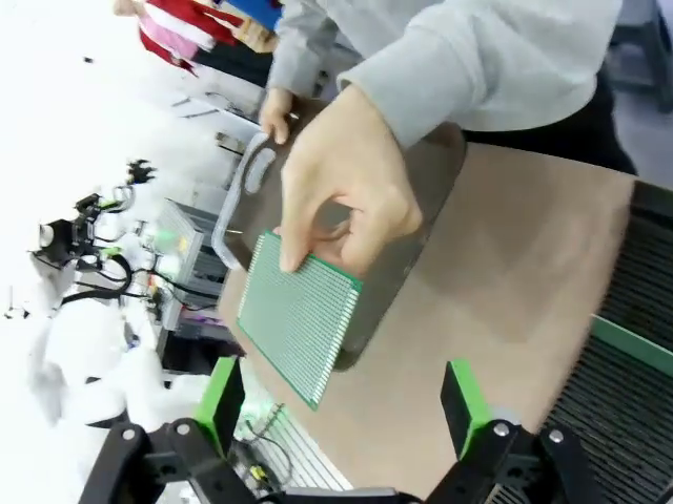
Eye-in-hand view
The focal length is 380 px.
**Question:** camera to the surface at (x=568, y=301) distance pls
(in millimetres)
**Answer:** The camera is 389 millimetres from the surface at (x=568, y=301).

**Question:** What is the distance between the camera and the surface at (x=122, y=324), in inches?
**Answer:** It's roughly 106 inches from the lens.

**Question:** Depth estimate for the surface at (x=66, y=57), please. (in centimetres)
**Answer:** 199 centimetres or so.

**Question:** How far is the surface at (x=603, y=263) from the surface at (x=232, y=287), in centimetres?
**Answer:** They're about 91 centimetres apart.

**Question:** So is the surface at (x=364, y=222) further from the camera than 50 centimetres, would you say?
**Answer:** No

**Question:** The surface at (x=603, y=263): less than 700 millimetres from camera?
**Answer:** Yes

